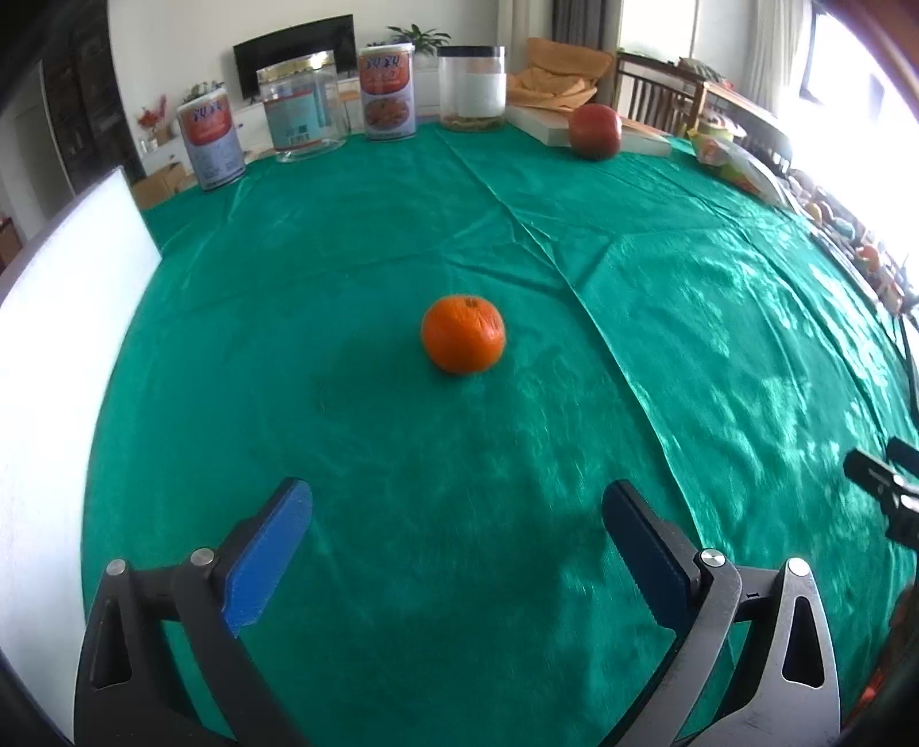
The camera defines the axes x forward, y right, z down. What's the position of the red apple relative to it in centimetres?

(27.1, 14.1, -25.5)

